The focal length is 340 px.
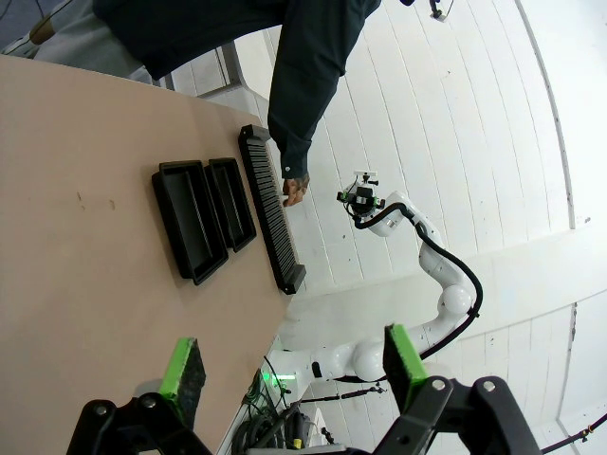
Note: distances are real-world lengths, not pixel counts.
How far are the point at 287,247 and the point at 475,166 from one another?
58.52 inches

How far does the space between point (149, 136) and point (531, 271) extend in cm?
228.5

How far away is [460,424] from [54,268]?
34.9 centimetres

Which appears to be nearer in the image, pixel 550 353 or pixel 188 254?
pixel 188 254

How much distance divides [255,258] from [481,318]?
1832mm

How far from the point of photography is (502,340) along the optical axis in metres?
2.082

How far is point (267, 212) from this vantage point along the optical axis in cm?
92.1

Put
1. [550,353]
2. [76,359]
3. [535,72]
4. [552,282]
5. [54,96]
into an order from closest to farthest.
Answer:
[76,359] → [54,96] → [535,72] → [552,282] → [550,353]

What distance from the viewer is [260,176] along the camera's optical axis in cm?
91.9

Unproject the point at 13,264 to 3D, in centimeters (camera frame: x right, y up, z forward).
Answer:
(-25.8, -2.9, 22.7)

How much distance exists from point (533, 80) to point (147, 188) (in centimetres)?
232.4

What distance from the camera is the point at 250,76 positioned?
3.803 feet

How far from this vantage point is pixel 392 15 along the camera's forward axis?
1.797 m

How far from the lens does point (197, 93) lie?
6.839ft

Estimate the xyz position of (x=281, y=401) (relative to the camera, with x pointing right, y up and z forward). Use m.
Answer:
(-0.073, -0.571, 1.063)

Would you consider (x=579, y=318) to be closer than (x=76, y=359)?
No

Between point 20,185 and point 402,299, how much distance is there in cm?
205.0

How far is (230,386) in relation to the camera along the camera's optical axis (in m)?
0.561

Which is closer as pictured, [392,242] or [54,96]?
[54,96]

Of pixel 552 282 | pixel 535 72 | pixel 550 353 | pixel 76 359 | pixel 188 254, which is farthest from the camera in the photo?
pixel 550 353

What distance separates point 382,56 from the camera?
186.7 cm

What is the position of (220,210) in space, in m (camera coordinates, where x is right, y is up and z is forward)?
(-0.158, 0.041, 0.645)

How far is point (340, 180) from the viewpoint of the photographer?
6.734 ft
